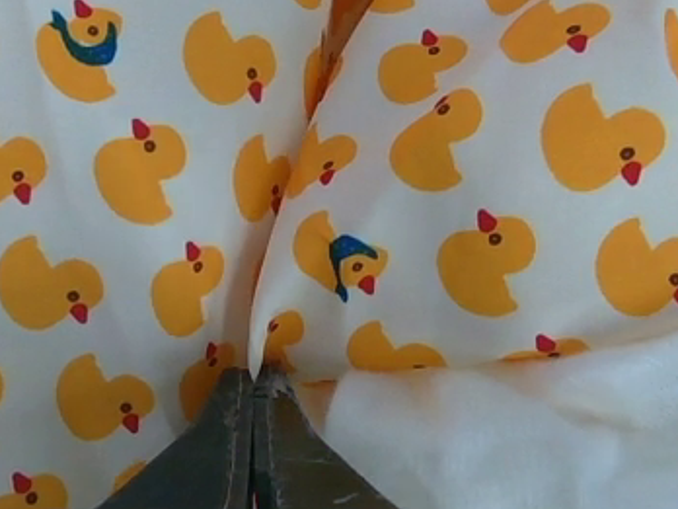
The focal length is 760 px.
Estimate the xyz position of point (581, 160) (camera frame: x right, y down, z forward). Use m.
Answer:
(0.037, -0.014, 0.124)

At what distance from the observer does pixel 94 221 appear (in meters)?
0.124

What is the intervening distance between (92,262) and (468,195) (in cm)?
6.3

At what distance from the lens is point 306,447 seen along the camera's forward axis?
3.94 inches

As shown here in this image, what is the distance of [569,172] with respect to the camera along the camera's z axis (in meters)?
0.123

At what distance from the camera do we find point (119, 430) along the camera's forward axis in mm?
126

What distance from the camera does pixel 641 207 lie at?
0.406ft

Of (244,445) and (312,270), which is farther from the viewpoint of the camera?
(312,270)

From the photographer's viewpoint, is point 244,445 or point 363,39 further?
point 363,39

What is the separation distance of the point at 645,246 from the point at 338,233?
1.87 inches

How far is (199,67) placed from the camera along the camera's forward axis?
12.9cm

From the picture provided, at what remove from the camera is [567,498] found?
11.5cm

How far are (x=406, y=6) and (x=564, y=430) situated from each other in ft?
0.256

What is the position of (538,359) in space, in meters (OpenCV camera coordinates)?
(0.031, 0.017, 0.124)

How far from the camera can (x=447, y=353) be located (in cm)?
12.6

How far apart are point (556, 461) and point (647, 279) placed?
1.25 inches

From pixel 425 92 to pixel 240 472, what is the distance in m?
0.072

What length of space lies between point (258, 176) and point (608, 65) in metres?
0.059

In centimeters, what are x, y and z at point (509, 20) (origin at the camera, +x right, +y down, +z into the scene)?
(2.9, -4.0, 13.6)

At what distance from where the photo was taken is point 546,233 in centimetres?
12.2
